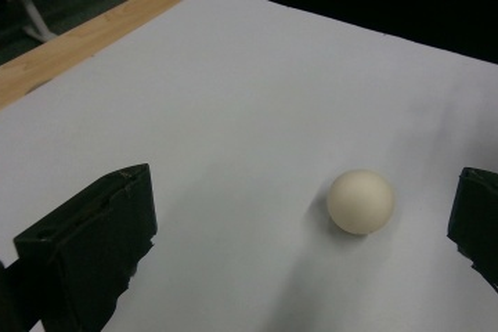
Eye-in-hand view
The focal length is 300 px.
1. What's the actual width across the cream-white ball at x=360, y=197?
3.8 cm
